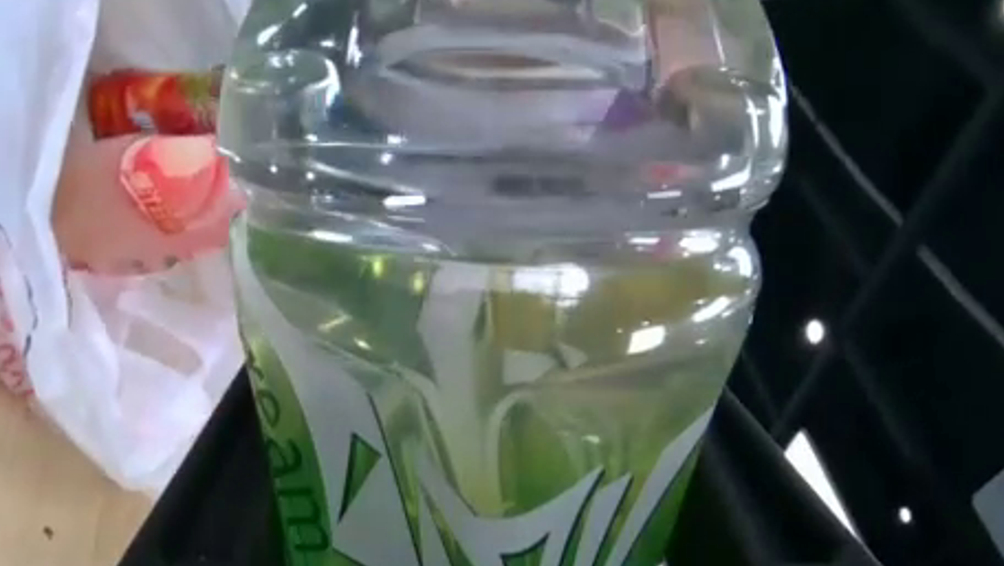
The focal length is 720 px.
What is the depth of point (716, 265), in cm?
7.6
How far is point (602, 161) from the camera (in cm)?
7.1
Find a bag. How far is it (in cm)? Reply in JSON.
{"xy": [5, 311], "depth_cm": 24.0}
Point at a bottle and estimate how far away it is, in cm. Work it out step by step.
Position in the image: (487, 465)
Endpoints: (252, 361), (734, 361)
Size in pixels = 734 − 252 = 482 px
Actual size ≈ 5.5 cm
Distance = focal length × actual size ÷ size in pixels = 720 × 5.5 ÷ 482 = 8.2 cm
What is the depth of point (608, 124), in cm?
7.1
